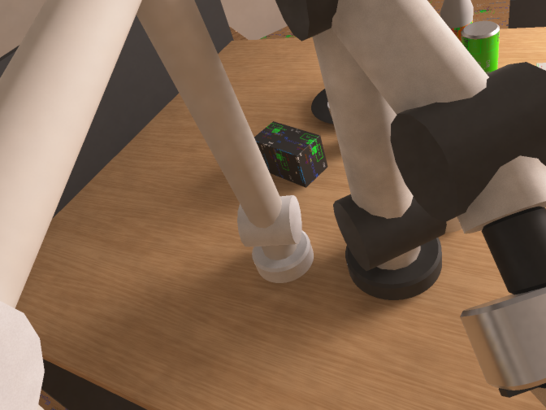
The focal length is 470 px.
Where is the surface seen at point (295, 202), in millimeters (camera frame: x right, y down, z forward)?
(33, -3, 686)

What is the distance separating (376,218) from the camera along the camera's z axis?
0.578 metres

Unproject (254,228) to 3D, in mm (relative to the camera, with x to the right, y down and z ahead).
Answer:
(-26, 33, 662)

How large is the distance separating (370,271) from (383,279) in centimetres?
2.2

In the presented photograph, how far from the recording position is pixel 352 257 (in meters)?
0.675

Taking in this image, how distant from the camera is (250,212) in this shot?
2.081 feet

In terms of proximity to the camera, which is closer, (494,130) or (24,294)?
(494,130)

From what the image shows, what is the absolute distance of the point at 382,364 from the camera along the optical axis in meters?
0.586

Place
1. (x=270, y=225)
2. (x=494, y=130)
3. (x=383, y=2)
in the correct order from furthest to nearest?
(x=270, y=225) → (x=383, y=2) → (x=494, y=130)

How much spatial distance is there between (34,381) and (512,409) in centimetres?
49.4

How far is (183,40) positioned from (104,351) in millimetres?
501

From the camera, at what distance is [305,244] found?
717 millimetres

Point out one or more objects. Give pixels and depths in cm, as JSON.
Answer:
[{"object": "box", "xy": [292, 153], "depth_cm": 82.6}]

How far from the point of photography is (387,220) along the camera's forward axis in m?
0.578

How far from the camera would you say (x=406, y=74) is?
39.2 cm

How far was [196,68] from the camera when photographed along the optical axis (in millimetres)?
457

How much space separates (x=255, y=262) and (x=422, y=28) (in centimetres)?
43.4

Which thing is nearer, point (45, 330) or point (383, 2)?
point (383, 2)
